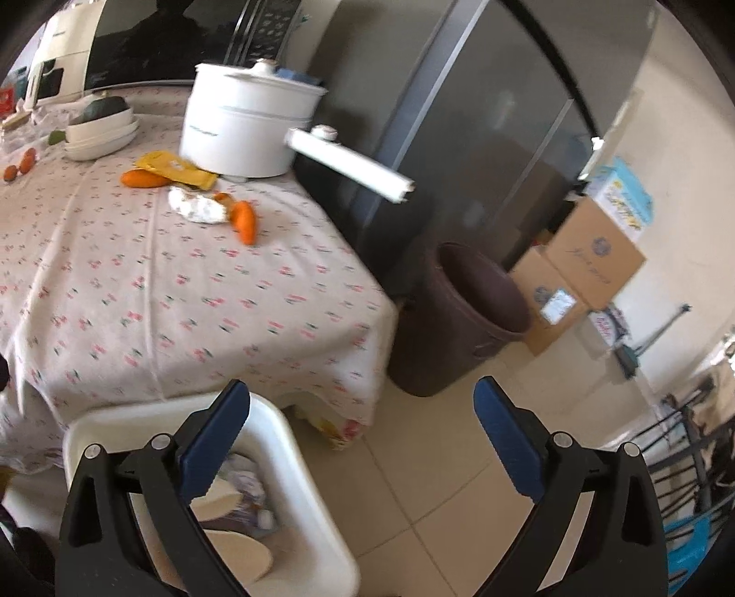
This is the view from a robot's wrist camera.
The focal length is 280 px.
Query: Distance of the spot at 428,520 from the lens? I need it in mm.
Result: approximately 431 mm
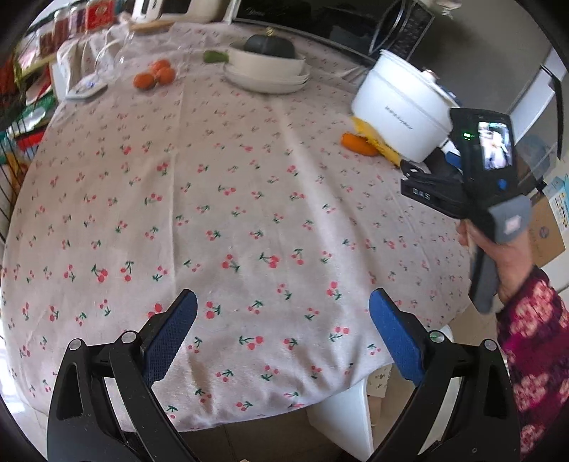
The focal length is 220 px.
Query: Distance of the spot at 184,390 from the lens? I need it in mm.
Result: approximately 114 mm
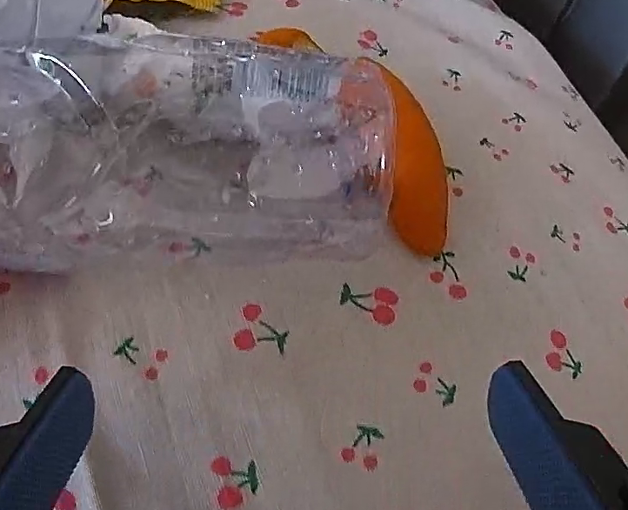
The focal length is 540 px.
Query: Distance of the spot at 121,7 from the lens? I need it in mm.
Result: approximately 206 mm
